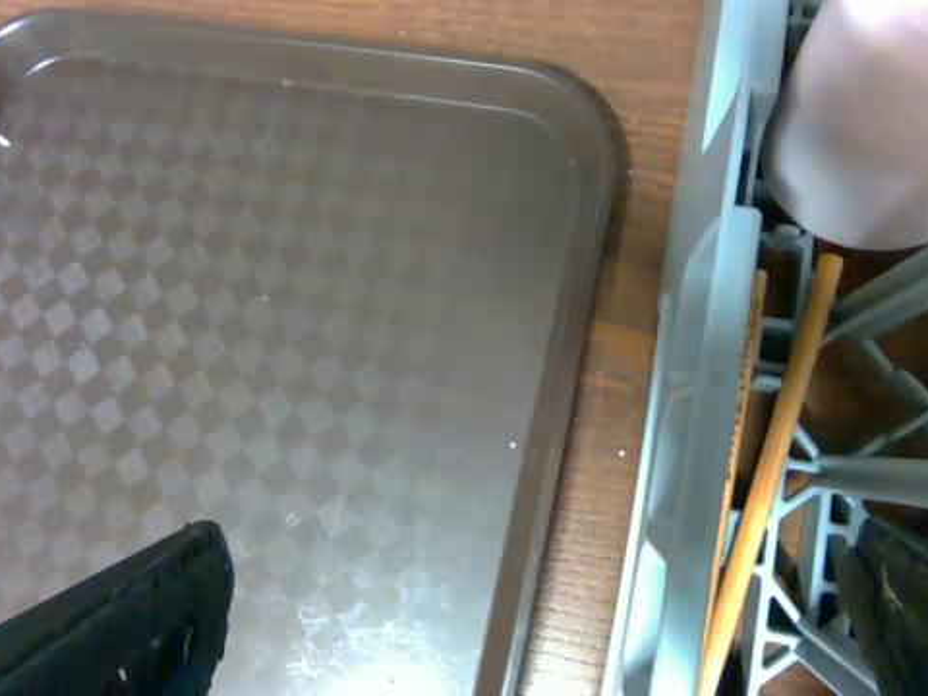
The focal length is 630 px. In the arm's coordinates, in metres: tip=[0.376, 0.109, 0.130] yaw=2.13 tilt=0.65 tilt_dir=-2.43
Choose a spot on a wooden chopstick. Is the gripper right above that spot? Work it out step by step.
Wooden chopstick: pixel (741, 563)
Going straight down, the gripper lands at: (572, 521)
Error right in the image ≈ 0.055 m
Error up in the image ≈ -0.011 m
Image right, in the arm's axes = (cos(yaw), sin(yaw)) = (cos(2.13), sin(2.13)) = (-0.531, 0.848)
Image up, in the arm's axes = (-sin(yaw), cos(yaw)) = (-0.848, -0.531)
Move = error right * image right + error up * image up = 0.055 * (-0.531, 0.848) + (-0.011) * (-0.848, -0.531) = (-0.020, 0.052) m
New position = tip + move = (0.376, 0.109) + (-0.020, 0.052) = (0.356, 0.161) m
Length of the move = sqrt((-0.020)^2 + 0.052^2) = 0.056 m
Lined up (within 0.02 m)? 0.056 >= 0.02, so no
